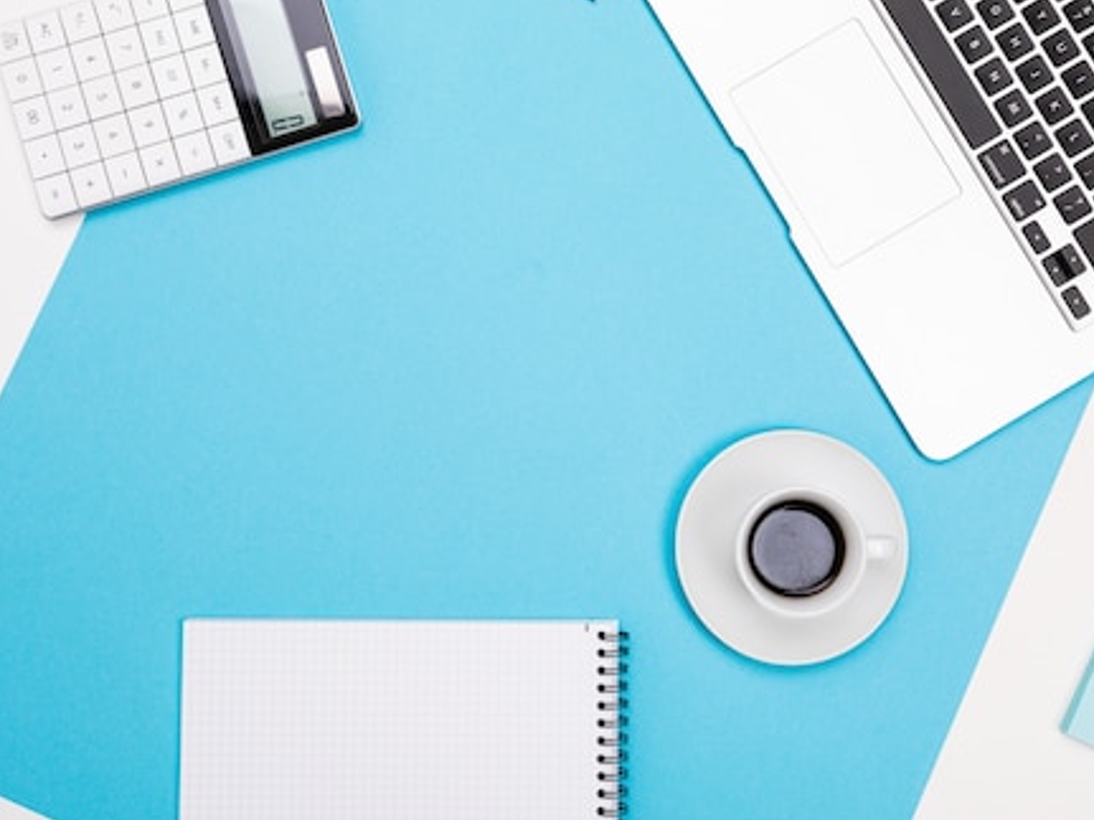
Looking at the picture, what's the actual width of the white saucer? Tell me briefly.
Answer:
My estimate is 118 mm.
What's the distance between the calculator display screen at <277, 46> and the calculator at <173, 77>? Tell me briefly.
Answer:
About 55 mm apart.
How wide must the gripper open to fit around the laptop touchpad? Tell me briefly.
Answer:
104 mm, roughly.
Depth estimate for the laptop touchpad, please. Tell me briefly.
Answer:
Around 1123 mm.
